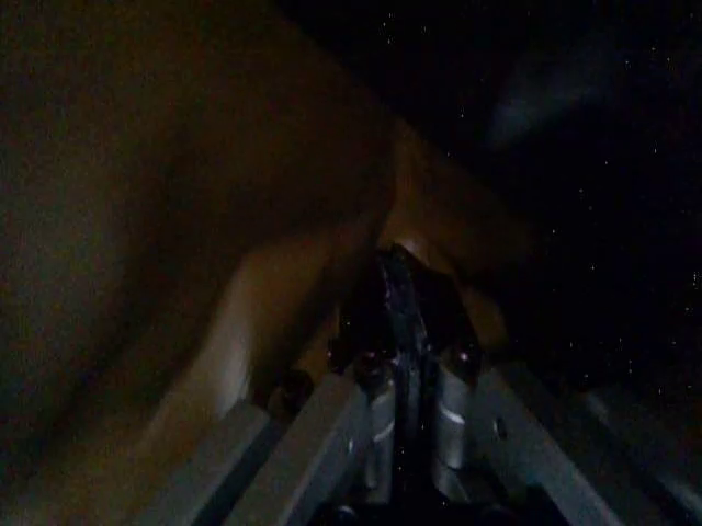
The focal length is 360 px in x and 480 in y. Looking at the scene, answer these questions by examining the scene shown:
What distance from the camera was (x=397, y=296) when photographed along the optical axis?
0.120m

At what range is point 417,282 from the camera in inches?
4.88

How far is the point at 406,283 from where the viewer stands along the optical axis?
123 millimetres

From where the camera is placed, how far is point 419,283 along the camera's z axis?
0.405 ft
